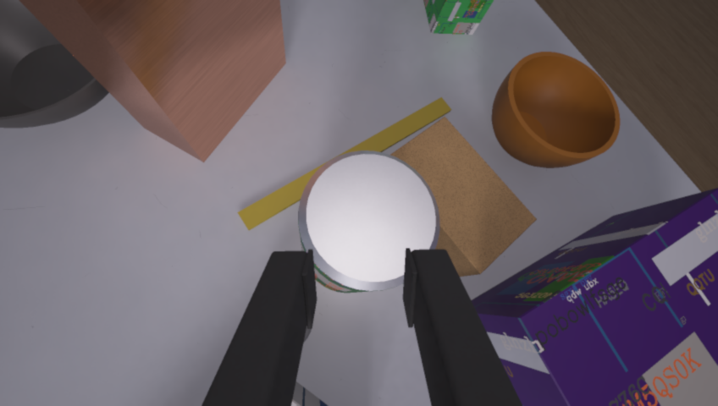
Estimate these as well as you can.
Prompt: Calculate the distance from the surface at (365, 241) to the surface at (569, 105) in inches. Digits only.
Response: 11.3

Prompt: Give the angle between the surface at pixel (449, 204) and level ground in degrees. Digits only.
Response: 0

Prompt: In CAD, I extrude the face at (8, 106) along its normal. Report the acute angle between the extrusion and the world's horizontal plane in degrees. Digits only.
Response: 52

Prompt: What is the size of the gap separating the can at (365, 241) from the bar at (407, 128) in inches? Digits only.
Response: 0.7

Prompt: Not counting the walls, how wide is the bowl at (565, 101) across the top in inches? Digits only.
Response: 3.8

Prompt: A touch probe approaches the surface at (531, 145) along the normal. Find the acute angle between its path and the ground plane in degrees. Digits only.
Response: 2

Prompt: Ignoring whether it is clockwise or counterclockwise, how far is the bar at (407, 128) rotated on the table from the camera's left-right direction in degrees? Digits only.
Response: 35

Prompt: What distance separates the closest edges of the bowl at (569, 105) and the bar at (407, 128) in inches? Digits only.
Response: 1.5

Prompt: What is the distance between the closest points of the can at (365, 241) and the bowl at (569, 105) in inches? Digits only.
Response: 5.1

